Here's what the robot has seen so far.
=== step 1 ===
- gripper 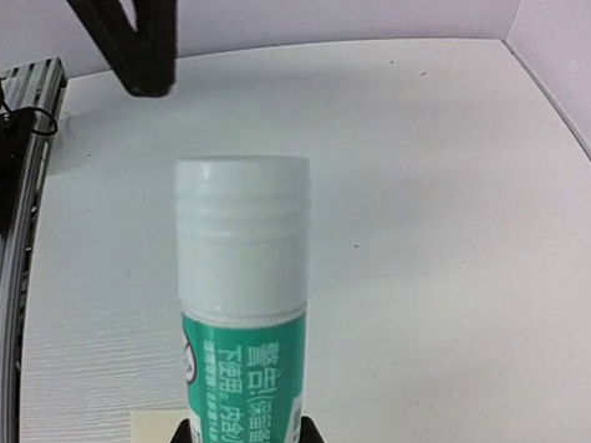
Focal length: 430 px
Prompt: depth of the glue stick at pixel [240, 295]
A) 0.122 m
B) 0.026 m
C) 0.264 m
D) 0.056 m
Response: D

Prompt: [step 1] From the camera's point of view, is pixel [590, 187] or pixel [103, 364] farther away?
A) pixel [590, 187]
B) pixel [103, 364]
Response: A

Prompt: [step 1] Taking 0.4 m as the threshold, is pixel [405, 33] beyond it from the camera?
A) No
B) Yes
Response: B

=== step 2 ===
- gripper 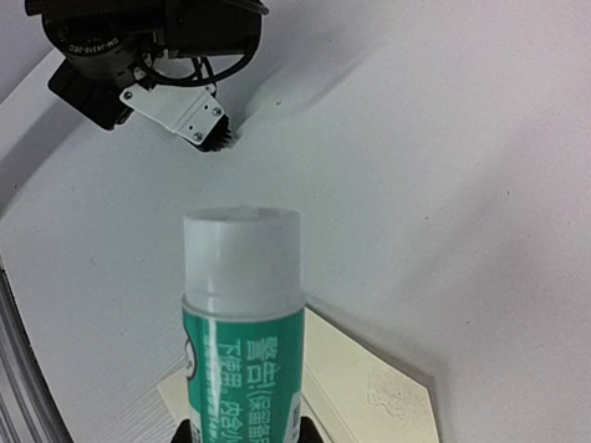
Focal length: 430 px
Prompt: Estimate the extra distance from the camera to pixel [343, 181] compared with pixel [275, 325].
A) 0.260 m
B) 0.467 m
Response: A

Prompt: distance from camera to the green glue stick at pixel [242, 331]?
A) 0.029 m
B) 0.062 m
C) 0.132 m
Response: B

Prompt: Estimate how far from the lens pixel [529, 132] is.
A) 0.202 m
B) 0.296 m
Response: B

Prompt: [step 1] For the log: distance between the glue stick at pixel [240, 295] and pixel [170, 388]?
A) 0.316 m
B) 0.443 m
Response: A

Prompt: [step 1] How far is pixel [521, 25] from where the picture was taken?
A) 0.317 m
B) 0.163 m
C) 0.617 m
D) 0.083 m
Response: C

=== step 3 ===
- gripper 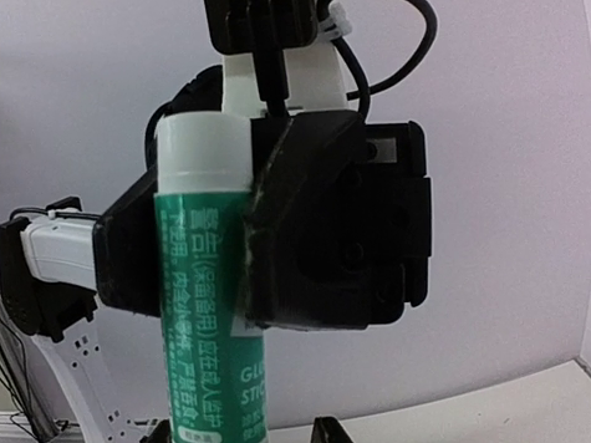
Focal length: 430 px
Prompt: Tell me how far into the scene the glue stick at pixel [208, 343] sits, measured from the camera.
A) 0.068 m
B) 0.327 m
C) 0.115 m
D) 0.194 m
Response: A

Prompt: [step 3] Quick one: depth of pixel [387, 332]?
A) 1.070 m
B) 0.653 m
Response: B

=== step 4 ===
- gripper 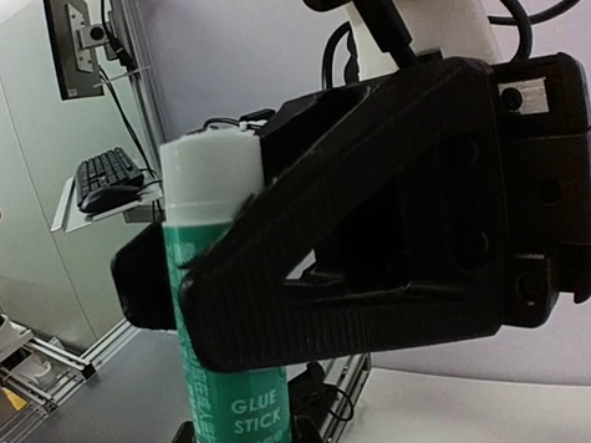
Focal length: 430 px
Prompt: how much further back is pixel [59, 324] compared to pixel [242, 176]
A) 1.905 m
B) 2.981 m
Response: A

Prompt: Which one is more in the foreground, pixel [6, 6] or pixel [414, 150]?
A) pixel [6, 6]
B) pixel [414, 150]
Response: B

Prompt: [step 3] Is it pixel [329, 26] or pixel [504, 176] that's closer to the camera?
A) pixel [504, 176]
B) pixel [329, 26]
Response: B

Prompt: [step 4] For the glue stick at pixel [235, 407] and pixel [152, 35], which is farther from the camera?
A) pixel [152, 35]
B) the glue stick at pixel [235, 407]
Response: A

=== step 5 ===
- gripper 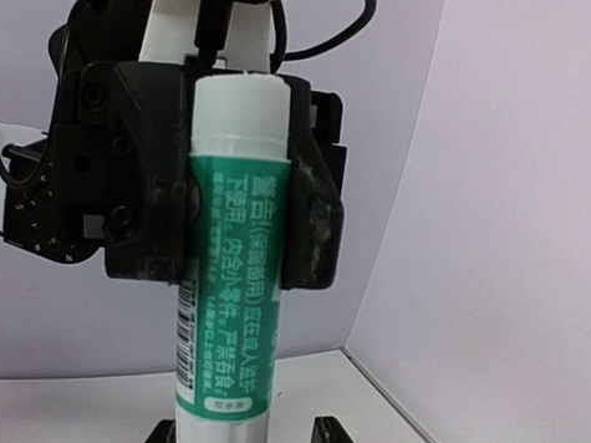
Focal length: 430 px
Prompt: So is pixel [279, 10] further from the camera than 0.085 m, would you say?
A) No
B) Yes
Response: B

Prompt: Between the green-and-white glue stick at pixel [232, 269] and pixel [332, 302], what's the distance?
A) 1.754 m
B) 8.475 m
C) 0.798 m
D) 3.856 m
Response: C

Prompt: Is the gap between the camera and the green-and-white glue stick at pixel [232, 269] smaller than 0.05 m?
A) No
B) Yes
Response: A

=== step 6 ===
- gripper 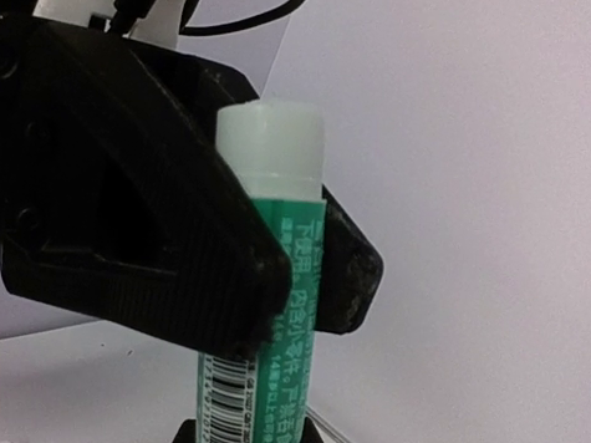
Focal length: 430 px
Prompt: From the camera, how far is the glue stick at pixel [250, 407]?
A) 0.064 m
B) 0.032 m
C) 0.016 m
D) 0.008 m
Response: A

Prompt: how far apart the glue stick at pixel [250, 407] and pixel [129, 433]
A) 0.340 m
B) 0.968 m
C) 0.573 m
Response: C

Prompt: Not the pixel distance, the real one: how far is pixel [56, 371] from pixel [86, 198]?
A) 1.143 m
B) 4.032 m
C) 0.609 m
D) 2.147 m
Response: C

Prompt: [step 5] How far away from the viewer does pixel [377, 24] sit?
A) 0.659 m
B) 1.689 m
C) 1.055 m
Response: A

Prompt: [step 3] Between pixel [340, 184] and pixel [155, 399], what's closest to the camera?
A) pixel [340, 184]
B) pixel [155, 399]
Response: A

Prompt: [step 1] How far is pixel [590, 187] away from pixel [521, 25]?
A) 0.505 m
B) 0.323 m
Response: B

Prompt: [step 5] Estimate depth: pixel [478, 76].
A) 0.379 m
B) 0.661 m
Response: B

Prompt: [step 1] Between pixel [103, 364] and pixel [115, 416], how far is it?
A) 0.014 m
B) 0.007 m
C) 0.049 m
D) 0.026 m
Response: C

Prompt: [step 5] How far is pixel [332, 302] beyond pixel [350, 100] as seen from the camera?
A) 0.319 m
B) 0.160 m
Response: B

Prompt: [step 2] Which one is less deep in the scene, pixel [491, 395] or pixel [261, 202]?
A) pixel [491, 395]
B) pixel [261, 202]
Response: A

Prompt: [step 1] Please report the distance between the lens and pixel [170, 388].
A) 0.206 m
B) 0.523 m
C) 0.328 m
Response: C

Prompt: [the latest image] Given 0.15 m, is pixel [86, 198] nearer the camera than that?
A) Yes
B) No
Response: A

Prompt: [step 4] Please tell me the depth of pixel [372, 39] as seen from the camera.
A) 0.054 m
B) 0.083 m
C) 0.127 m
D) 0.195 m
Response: C

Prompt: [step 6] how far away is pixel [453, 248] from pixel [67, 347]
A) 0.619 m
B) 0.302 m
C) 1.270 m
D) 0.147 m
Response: A

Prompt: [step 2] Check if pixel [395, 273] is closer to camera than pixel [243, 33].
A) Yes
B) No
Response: B

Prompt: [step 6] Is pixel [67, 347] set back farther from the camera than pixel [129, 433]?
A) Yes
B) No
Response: A

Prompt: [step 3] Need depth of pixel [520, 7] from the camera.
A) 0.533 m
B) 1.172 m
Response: A

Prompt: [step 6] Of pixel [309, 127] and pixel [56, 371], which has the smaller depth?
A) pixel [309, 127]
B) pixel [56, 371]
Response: A

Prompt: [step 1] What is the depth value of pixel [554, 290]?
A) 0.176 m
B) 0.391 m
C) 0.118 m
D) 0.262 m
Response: B

